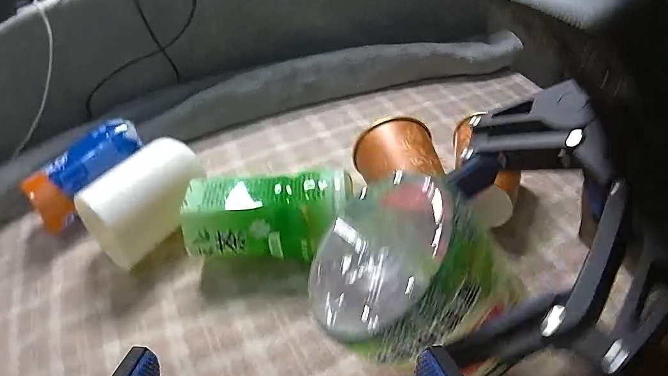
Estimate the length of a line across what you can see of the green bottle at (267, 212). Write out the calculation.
Real size ~ 5.7 cm
Endpoints: (267, 175), (267, 258)
Size in pixels = 258 - 175 = 83 px
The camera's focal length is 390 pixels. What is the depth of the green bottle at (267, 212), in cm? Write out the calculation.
Depth = focal length * real size / size in pixels = 390 * 5.7 / 83 = 26.8 cm
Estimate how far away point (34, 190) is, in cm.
28.8
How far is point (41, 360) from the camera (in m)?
0.247
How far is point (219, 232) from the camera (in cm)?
26.5
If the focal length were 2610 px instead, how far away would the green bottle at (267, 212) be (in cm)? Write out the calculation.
Depth = focal length * real size / size in pixels = 2610 * 5.7 / 83 = 179.2 cm
